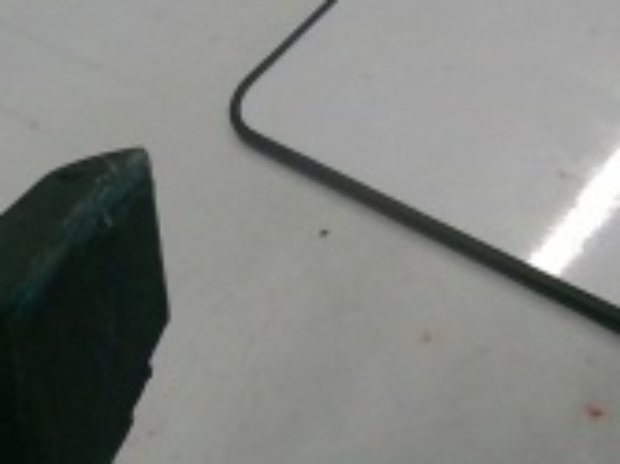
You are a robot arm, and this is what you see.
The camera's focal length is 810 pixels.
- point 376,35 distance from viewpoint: 251 millimeters
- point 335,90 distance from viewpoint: 241 millimeters
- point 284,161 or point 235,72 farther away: point 235,72
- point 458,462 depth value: 165 millimeters
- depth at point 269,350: 197 millimeters
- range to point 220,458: 184 millimeters
